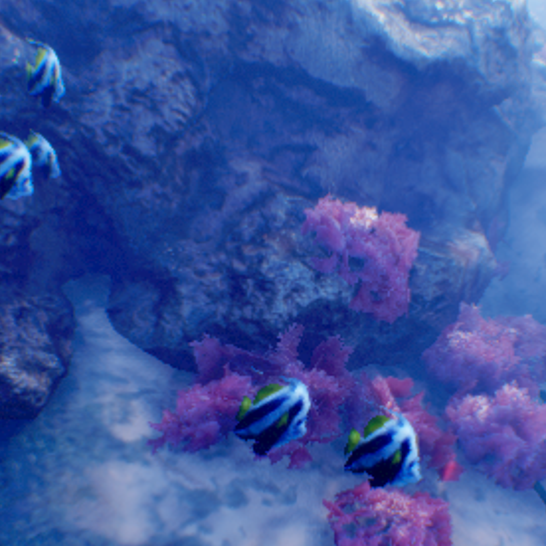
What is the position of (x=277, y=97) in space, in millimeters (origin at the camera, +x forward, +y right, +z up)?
(7797, 92, 2033)

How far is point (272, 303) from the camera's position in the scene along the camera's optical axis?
583cm

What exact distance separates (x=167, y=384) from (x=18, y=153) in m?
2.51

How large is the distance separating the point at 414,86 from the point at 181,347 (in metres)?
4.56

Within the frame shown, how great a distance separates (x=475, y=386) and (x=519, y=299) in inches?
120

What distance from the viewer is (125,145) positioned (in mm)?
6351

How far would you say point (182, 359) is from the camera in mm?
6035

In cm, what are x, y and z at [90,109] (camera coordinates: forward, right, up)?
(623, -167, 148)

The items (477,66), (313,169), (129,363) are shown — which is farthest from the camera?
(477,66)

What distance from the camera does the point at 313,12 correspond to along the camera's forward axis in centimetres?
769

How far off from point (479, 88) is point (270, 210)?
3.75 metres

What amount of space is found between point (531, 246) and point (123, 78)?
22.2ft

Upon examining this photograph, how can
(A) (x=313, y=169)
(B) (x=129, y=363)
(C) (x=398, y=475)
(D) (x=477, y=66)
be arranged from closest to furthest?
(C) (x=398, y=475) → (B) (x=129, y=363) → (A) (x=313, y=169) → (D) (x=477, y=66)

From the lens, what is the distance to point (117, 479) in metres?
4.92

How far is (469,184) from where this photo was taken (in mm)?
9369

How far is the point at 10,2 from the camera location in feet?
20.8

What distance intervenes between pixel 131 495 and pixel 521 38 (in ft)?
25.7

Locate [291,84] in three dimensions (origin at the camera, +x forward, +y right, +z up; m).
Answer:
(7.79, 0.26, 2.19)

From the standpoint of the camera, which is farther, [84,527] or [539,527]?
[539,527]

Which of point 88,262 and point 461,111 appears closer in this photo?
point 88,262

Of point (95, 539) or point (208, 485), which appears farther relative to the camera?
point (208, 485)

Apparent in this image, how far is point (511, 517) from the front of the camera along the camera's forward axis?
6.20 meters

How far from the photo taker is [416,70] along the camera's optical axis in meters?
7.86
